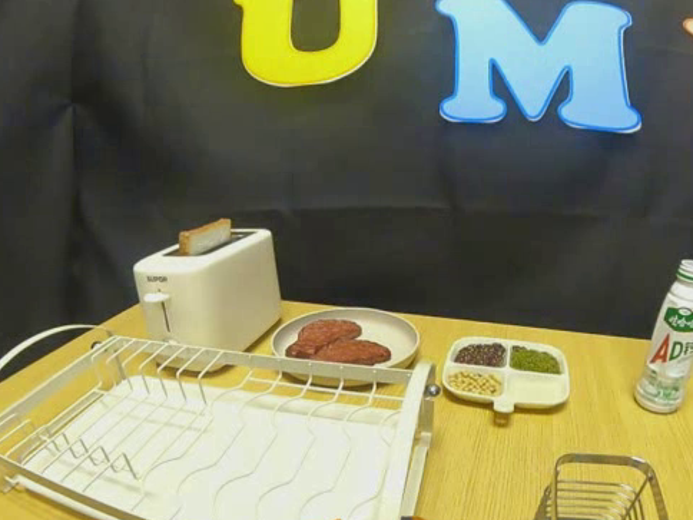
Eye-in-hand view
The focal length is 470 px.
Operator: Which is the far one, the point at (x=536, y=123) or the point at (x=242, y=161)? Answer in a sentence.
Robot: Between the point at (x=536, y=123) and the point at (x=242, y=161), the one lying at greater depth is the point at (x=242, y=161).
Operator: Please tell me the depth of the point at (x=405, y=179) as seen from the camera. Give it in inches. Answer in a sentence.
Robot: From the viewpoint of this photo, the point at (x=405, y=179) is 31.8 inches away.
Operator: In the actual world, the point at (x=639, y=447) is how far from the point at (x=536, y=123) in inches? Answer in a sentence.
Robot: The straight-line distance between the point at (x=639, y=447) and the point at (x=536, y=123) is 23.5 inches.
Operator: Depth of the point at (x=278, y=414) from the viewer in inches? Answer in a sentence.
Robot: The point at (x=278, y=414) has a depth from the camera of 18.0 inches.
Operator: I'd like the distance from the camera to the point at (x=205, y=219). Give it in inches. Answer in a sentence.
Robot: The z-distance from the camera to the point at (x=205, y=219) is 36.0 inches.
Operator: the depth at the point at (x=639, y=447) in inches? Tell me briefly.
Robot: The camera depth at the point at (x=639, y=447) is 14.4 inches.
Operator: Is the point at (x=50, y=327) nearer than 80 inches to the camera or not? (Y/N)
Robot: Y
